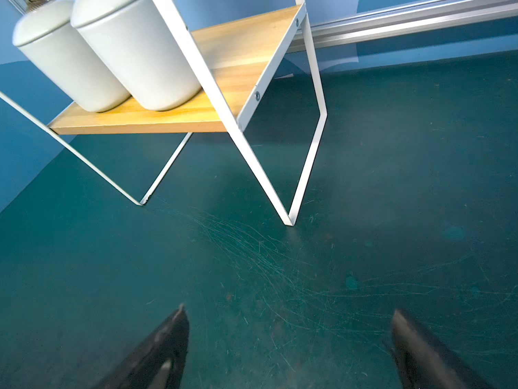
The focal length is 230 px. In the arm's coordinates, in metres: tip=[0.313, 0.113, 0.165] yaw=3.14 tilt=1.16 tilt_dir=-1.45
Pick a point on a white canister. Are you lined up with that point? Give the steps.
White canister: at (46, 39)
Spot straight below the gripper: (331, 365)
Offset right in the picture ≈ -0.212 m
Offset up in the picture ≈ 0.218 m
Picture right, in the arm's axes = (cos(yaw), sin(yaw)) = (cos(3.14), sin(3.14)) = (-1.000, 0.002)
Picture up, in the arm's axes = (-sin(yaw), cos(yaw)) = (-0.002, -1.000)
Move = offset right * picture right + offset up * picture up = -0.212 * (-1.000, 0.002) + 0.218 * (-0.002, -1.000) = (0.212, -0.218) m
New position = tip + move = (0.313, 0.113) + (0.212, -0.218) = (0.525, -0.105) m
Length of the move = sqrt(0.212^2 + (-0.218)^2) = 0.304 m
Lined up (within 0.02 m)? 0.304 >= 0.02, so no
